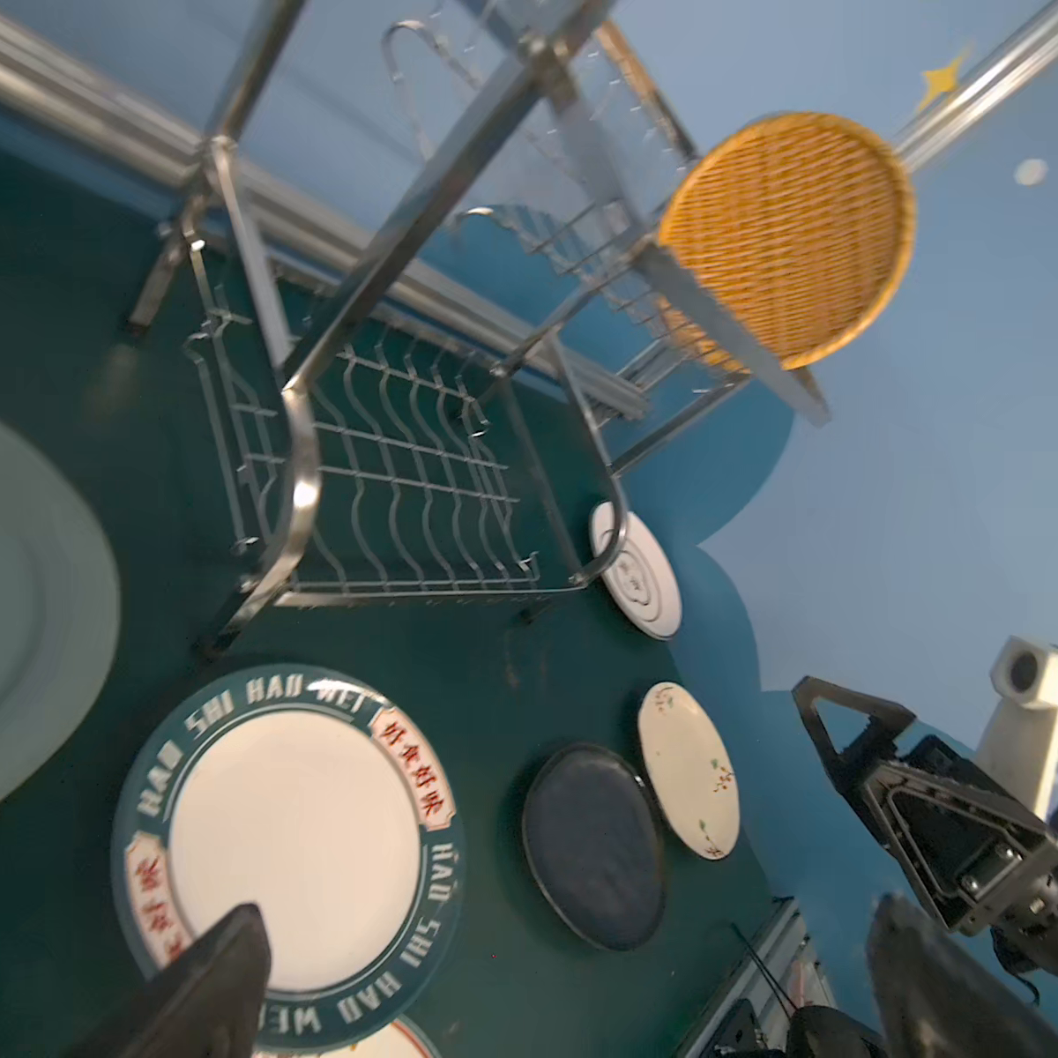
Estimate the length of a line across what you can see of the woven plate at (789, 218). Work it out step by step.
True size ≈ 16.5 cm
Edges: (722, 143), (885, 305)
Size in the image = √((885 − 722)² + (305 − 143)²) = 230 px
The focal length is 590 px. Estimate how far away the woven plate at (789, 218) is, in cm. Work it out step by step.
Distance = focal length × true size ÷ size in the image = 590 × 16.5 ÷ 230 = 42.3 cm
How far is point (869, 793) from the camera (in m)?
0.303
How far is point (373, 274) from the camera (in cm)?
24.4
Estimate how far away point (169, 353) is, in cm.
41.8
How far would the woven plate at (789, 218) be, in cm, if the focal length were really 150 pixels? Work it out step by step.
Distance = focal length × true size ÷ size in the image = 150 × 16.5 ÷ 230 = 10.8 cm
